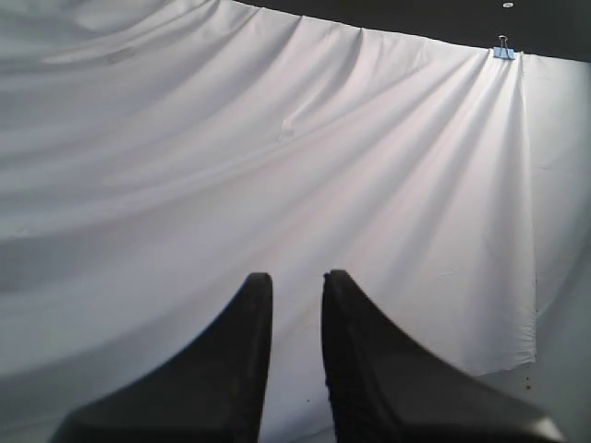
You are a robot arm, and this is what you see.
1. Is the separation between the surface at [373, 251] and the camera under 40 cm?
no
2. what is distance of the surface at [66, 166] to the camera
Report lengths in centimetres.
It's roughly 93.9 cm from the lens.
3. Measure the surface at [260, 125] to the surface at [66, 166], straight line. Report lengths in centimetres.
The distance is about 40.9 cm.
